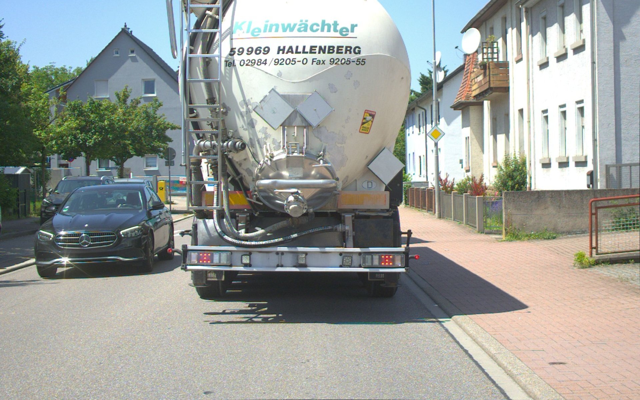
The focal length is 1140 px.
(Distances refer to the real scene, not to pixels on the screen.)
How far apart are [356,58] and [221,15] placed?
4.80ft

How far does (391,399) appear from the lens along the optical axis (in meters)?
7.86

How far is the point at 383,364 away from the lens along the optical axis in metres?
9.41

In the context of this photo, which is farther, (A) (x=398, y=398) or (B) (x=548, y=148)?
(B) (x=548, y=148)

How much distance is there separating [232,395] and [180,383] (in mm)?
609

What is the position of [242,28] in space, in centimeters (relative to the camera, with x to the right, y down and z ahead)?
(-77, -171, 1169)

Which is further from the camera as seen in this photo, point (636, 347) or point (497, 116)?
point (497, 116)

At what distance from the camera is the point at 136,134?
44.4 metres

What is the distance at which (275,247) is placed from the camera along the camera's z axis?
451 inches

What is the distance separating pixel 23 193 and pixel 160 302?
2814 cm

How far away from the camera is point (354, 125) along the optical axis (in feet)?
38.2

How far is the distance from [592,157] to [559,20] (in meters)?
5.72

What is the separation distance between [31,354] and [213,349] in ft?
5.18

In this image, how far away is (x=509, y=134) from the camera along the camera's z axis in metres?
42.6

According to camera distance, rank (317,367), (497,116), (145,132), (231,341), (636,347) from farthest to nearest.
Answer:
1. (145,132)
2. (497,116)
3. (231,341)
4. (636,347)
5. (317,367)

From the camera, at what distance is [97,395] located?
7995mm

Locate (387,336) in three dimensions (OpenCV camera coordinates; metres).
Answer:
(0.67, 1.34, 10.98)

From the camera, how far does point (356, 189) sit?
12260mm

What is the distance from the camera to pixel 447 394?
8071 mm

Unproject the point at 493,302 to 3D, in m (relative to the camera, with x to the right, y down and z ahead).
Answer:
(2.09, 1.26, 13.60)

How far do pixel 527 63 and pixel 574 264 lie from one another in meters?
21.5

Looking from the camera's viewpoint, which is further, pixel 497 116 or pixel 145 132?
pixel 145 132

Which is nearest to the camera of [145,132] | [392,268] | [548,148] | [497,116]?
[392,268]
